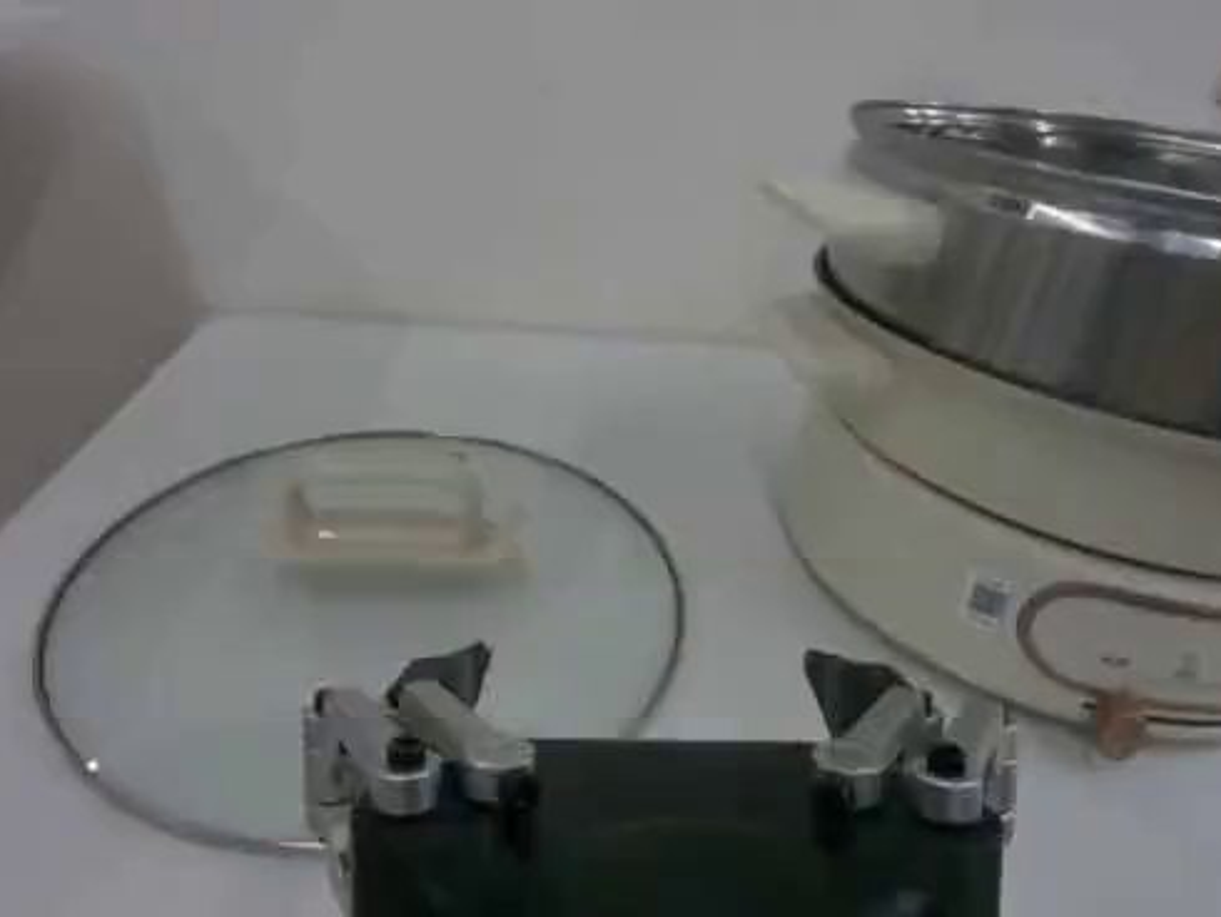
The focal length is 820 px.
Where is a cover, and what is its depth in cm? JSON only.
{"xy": [357, 624], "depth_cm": 37.6}
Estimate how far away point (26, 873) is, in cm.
26.5
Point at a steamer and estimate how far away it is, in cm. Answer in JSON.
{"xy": [1120, 275], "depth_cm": 27.5}
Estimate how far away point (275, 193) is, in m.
0.626
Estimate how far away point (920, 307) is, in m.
0.332
